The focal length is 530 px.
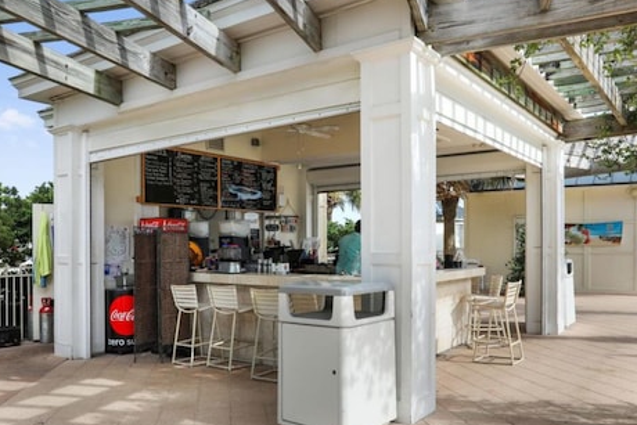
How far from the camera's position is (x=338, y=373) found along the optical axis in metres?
3.17

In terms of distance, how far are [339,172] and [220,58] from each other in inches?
209

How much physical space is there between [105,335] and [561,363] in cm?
513

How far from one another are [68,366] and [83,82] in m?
2.93

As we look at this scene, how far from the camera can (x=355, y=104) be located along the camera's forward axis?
4.02m

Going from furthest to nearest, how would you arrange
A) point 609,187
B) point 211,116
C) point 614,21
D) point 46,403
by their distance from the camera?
1. point 609,187
2. point 211,116
3. point 46,403
4. point 614,21

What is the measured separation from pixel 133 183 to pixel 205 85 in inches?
95.0

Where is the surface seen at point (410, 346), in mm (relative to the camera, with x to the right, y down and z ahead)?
(635, 927, 3593)

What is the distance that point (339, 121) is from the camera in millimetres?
7636

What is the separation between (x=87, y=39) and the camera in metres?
3.95

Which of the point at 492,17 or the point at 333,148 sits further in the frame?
the point at 333,148

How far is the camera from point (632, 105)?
20.6ft

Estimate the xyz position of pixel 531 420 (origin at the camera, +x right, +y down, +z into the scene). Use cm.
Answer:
(149, 145, 361)

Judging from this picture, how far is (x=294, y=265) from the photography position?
7266 millimetres

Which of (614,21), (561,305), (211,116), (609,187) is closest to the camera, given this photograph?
(614,21)

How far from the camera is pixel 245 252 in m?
7.55

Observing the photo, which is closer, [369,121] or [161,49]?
[369,121]

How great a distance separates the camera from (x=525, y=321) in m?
7.62

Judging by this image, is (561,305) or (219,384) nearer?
(219,384)

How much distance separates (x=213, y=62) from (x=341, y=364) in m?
2.96

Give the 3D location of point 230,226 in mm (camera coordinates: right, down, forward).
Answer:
(-1268, 205, 7640)

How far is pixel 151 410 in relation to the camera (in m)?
3.96

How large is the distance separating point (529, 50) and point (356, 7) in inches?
53.8
